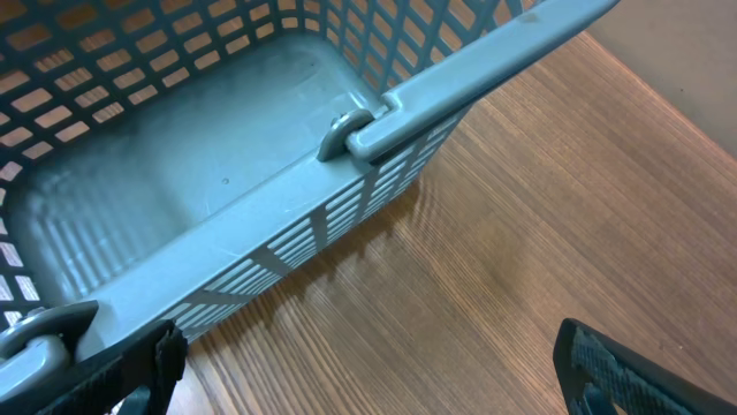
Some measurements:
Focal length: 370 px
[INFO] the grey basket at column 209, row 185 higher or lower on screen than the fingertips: higher
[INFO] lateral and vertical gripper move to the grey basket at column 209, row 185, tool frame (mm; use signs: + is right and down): (-160, 71)
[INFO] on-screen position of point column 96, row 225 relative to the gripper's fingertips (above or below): above
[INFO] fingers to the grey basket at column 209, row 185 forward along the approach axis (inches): 11
